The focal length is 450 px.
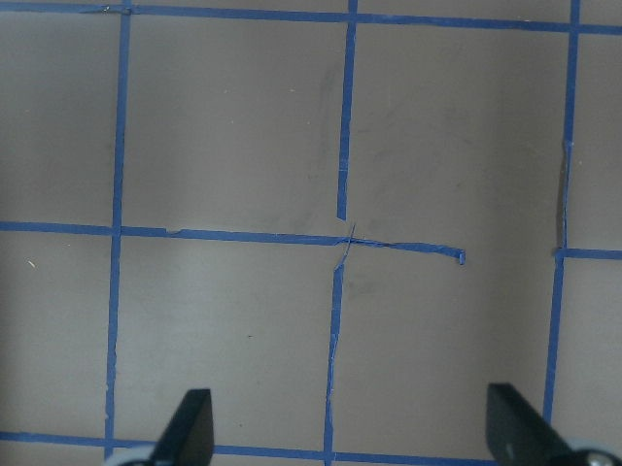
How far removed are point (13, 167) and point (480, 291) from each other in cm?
52.4

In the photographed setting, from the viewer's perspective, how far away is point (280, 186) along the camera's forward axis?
48.4cm

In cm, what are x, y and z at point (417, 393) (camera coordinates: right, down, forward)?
(11.5, 17.4, 49.3)

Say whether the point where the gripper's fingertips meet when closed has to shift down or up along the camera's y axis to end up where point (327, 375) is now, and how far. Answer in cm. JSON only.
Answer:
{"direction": "down", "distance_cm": 9.6}

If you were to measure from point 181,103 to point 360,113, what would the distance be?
19.1 cm

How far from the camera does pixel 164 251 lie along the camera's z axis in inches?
19.30

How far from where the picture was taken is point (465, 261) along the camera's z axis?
19.09 inches

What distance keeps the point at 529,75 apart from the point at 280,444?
48.0 cm

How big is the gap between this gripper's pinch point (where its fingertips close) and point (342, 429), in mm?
372

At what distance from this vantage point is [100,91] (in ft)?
1.581

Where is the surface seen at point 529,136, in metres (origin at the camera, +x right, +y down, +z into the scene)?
(0.229, -0.104, 0.476)

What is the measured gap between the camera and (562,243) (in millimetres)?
482

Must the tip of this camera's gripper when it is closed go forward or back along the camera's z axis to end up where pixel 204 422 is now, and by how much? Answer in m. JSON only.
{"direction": "back", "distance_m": 0.025}

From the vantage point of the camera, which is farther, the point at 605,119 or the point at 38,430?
the point at 38,430

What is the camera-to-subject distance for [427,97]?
476 millimetres

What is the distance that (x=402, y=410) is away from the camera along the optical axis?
1.623 feet

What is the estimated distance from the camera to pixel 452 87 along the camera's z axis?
0.475 m

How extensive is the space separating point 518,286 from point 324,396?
24.2 centimetres

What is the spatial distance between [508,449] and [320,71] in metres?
0.422

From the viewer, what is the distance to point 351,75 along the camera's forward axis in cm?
47.7

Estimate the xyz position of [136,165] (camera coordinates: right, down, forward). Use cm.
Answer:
(-18.9, -7.5, 48.6)

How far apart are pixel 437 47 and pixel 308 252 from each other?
256 mm

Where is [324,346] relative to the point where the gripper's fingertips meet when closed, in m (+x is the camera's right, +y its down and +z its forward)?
(0.001, 0.064, 0.332)
